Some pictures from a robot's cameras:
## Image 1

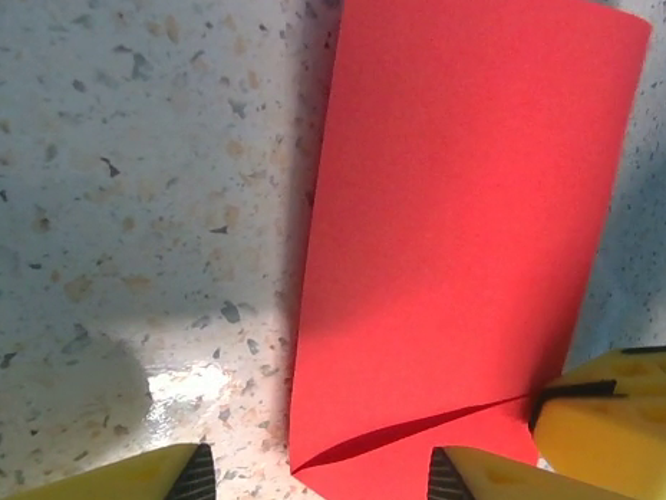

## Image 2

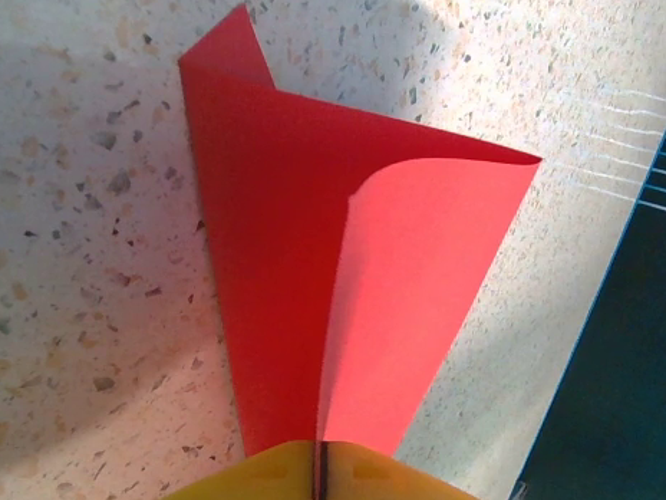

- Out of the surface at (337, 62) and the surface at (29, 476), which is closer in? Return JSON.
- {"answer": "surface at (29, 476)"}
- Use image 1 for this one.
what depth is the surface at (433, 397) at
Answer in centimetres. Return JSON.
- {"answer_cm": 14.2}
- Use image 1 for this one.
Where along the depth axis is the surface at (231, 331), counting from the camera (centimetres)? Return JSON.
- {"answer_cm": 10.4}
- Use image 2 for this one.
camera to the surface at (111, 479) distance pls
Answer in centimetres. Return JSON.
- {"answer_cm": 10.3}
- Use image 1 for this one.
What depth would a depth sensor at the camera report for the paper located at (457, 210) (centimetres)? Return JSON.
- {"answer_cm": 12.7}
